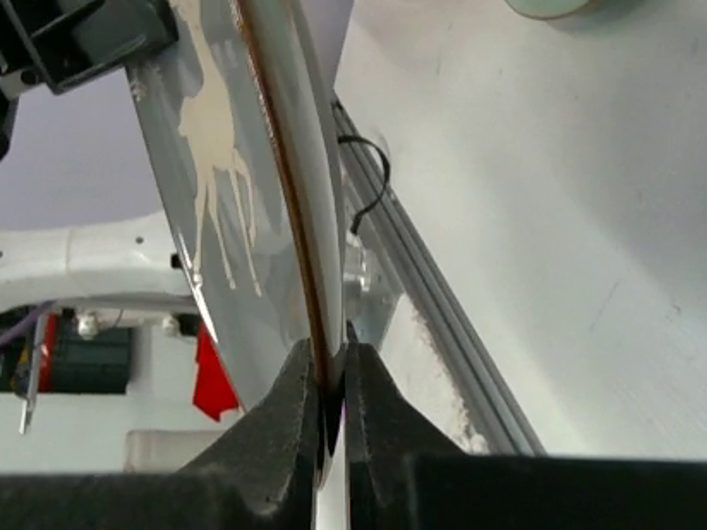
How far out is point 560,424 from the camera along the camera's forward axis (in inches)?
13.74

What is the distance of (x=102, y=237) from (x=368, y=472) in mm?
524

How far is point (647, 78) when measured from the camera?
30.7cm

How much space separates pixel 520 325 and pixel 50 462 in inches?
101.79

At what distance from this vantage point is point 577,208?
34.8 centimetres

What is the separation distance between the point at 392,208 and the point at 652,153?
11.55 inches

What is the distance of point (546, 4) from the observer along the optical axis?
0.350m

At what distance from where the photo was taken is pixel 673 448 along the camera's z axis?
278 millimetres

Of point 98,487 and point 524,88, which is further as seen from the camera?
point 524,88

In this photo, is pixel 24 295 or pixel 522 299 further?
pixel 24 295

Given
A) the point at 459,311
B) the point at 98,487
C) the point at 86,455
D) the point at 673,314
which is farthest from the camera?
the point at 86,455

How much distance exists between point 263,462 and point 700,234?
0.813ft

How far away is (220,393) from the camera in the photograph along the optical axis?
111.4 centimetres

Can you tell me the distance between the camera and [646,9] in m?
0.310

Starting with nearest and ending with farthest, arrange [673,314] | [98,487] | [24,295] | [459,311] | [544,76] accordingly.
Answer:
[98,487], [673,314], [544,76], [459,311], [24,295]

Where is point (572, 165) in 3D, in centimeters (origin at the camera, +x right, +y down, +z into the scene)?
(11.4, -5.2, 35.5)

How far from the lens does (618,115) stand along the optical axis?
0.323 metres

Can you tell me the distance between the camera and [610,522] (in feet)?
0.110

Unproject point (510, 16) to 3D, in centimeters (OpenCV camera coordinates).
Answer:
(9.9, -15.7, 42.2)

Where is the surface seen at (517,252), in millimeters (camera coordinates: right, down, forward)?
(95, -7, 396)

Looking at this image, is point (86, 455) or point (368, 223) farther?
point (86, 455)

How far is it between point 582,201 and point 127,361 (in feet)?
9.123

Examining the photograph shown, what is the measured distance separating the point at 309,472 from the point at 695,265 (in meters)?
0.238
